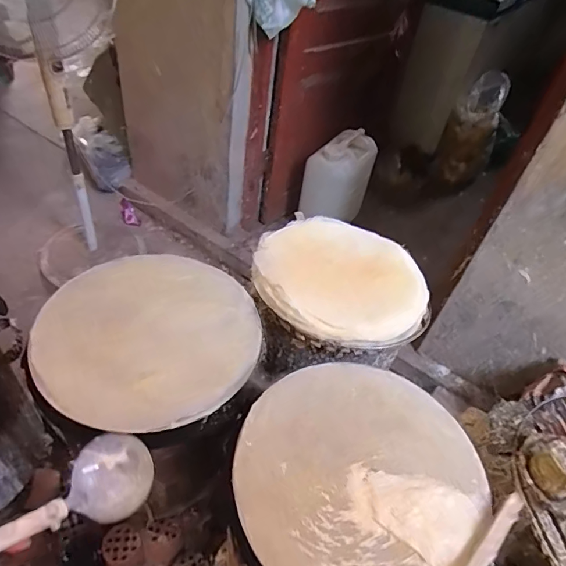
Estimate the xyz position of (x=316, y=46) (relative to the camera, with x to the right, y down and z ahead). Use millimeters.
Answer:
(128, -903, 1712)

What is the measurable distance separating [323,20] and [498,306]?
3.873 ft

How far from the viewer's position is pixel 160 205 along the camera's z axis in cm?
212.7

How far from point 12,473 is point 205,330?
0.608 meters

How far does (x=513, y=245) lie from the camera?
1299 millimetres

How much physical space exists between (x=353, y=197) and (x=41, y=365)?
167.4 centimetres

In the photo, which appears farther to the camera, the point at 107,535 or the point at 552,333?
the point at 552,333

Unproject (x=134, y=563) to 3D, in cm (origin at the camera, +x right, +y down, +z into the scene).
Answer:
(-41.4, 78.0, 120.1)

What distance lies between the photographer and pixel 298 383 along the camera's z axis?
0.735 meters

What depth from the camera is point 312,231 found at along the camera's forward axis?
3.603 feet

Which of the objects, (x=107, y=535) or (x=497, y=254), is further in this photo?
(x=497, y=254)

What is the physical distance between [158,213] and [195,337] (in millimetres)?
1581

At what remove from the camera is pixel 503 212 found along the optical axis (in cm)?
128.8

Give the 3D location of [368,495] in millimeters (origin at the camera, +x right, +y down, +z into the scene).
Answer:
(121, 300, 620)

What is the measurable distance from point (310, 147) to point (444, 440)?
1812mm

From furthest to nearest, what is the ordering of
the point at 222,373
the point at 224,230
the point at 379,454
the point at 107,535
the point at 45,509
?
1. the point at 224,230
2. the point at 107,535
3. the point at 222,373
4. the point at 379,454
5. the point at 45,509

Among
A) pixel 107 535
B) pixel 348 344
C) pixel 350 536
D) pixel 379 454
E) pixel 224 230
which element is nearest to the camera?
pixel 350 536

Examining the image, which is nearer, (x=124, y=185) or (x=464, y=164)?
(x=124, y=185)

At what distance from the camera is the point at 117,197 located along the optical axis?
240.0cm

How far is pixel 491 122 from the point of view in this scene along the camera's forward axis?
8.388ft

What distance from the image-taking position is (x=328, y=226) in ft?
3.693

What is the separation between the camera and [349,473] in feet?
2.095

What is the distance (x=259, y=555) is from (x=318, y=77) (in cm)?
176.9
